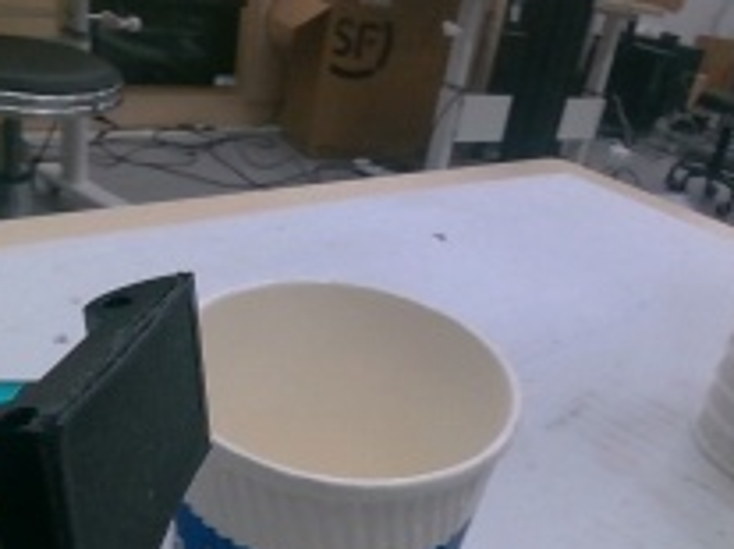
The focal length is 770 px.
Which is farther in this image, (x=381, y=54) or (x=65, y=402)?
(x=381, y=54)

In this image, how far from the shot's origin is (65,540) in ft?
0.224

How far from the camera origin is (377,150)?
2.830 m

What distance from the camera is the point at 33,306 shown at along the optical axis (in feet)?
1.138

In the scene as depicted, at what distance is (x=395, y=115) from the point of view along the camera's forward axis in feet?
9.157

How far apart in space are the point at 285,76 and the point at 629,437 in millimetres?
2728

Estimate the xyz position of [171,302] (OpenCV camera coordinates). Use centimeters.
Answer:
(-2.3, 0.3, 9.2)

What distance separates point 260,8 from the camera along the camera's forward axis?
2801 mm

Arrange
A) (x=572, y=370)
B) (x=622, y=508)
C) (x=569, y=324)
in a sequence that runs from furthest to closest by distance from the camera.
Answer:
(x=569, y=324)
(x=572, y=370)
(x=622, y=508)

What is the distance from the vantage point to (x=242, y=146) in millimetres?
2729

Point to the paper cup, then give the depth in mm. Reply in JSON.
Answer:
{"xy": [331, 508], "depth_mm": 134}

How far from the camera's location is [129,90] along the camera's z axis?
103.75 inches

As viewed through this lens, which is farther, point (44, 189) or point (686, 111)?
point (686, 111)

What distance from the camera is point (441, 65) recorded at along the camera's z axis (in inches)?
109.04

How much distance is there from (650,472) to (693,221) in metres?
0.408

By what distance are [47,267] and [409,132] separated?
253.2cm

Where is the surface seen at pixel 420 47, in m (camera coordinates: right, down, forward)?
(0.191, -0.788, 2.713)

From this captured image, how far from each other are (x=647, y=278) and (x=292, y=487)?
0.430 meters
